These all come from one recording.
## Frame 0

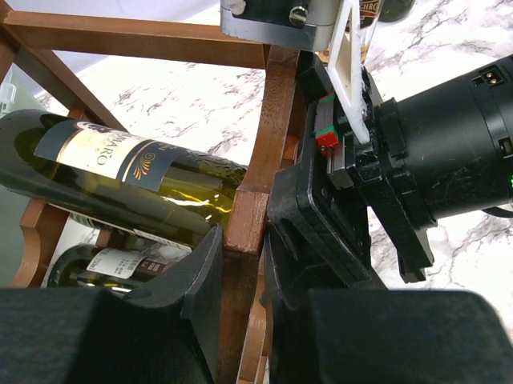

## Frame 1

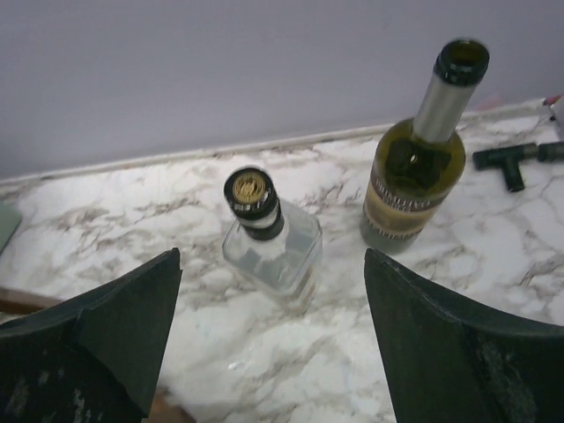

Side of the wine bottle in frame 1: right.
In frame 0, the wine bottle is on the left.
